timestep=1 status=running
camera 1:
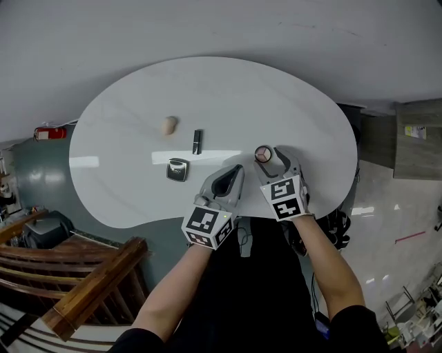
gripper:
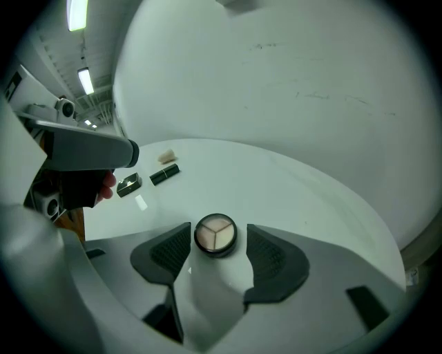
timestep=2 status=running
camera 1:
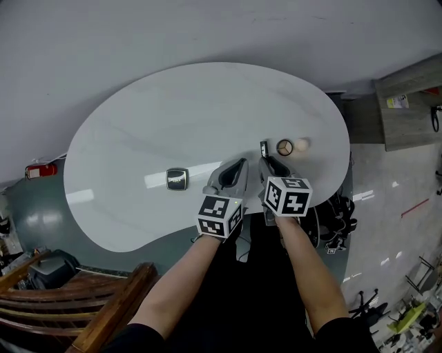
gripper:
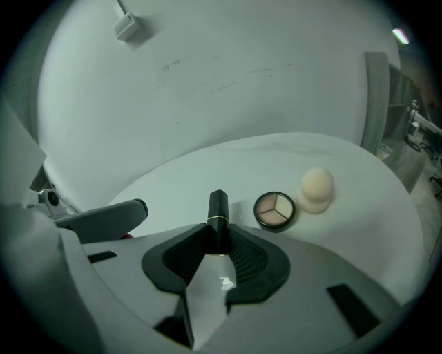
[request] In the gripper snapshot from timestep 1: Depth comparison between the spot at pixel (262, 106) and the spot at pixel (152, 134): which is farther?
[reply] The spot at pixel (152, 134)
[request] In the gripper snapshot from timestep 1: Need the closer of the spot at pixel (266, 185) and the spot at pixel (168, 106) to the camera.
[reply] The spot at pixel (266, 185)
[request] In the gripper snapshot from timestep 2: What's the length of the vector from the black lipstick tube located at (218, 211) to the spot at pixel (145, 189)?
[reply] 36.6 centimetres
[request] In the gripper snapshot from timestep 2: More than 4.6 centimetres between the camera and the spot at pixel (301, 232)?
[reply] Yes
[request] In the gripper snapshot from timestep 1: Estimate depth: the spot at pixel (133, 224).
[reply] 14.5 centimetres
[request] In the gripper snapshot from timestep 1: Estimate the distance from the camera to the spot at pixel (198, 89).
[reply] 37.4 centimetres
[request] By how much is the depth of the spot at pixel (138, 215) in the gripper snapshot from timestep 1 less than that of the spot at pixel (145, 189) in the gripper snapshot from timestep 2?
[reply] 18.8 centimetres
